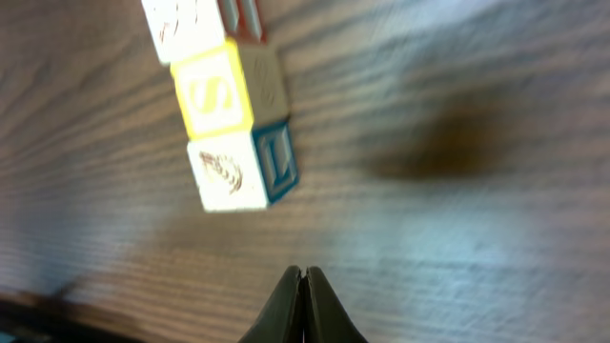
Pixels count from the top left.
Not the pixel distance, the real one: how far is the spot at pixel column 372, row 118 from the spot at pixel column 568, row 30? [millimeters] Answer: 64 millimeters
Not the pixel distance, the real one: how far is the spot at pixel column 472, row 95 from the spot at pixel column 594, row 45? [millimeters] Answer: 33 millimeters
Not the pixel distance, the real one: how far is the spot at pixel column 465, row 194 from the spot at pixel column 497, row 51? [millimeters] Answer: 50 millimeters
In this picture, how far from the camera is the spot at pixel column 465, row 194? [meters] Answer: 0.115 meters
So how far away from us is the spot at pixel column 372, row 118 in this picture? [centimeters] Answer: 12.1 centimeters
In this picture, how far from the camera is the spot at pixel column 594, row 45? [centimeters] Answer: 9.0 centimeters
